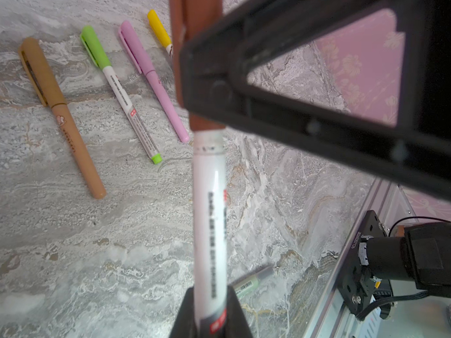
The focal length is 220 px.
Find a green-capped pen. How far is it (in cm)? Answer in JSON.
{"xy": [88, 36], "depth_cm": 21.4}
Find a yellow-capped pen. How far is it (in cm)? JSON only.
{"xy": [154, 21], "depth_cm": 26.2}
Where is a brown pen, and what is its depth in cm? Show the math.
Pixel: (36, 66)
Edges: (23, 40), (98, 199)
Apparent size = sqrt((98 - 23)^2 + (199 - 40)^2) = 176 px
Actual size ≈ 13.7 cm
Depth = focal length * actual size / apparent size = 220 * 13.7 / 176 = 17.1 cm
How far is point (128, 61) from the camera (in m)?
0.242
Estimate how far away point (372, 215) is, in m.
0.437
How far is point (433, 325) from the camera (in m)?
0.476
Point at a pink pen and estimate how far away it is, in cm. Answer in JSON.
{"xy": [127, 35], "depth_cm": 23.8}
